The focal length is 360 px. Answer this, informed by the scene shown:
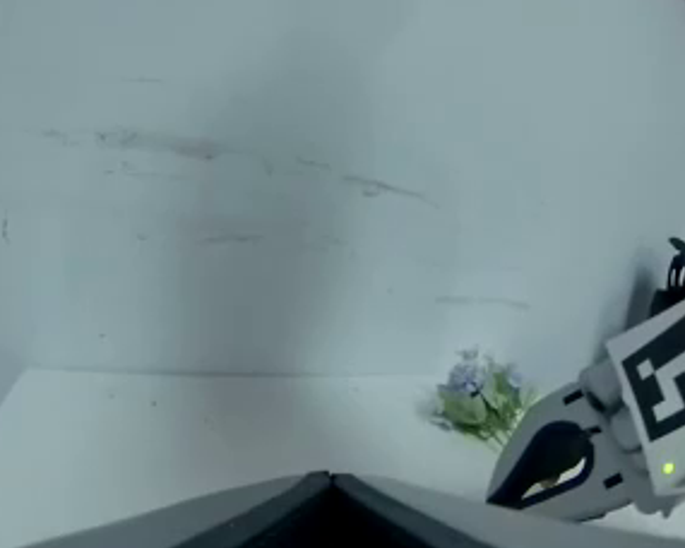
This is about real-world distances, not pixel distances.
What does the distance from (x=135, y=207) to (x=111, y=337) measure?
0.162 metres

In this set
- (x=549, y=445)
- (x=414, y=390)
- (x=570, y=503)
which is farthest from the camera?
(x=414, y=390)

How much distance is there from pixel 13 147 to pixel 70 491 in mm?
363

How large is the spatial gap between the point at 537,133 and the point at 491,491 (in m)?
0.632

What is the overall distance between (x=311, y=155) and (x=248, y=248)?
145 mm

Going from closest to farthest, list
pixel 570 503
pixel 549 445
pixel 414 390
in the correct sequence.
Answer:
pixel 570 503 → pixel 549 445 → pixel 414 390

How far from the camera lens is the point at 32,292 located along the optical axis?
347mm

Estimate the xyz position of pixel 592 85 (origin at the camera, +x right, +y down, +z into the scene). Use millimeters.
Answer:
(556, -426, 678)

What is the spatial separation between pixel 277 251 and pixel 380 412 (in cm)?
25.4

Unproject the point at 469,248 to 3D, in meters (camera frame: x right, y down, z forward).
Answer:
(0.217, -0.044, 0.603)

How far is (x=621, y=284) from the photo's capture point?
0.886m

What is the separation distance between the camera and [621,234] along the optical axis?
0.835m

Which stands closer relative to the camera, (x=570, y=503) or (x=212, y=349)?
(x=570, y=503)

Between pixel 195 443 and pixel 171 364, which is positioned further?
pixel 171 364

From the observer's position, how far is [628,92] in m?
0.750

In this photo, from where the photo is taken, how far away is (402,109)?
1.639ft

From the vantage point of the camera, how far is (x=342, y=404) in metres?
0.459

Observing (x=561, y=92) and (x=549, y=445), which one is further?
(x=561, y=92)

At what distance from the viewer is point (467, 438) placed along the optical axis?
430 mm

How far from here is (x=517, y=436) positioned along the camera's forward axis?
0.251 meters

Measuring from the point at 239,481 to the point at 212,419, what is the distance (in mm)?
98

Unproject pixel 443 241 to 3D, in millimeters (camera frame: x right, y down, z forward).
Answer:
(163, -53, 576)

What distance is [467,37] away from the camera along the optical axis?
1.710 feet
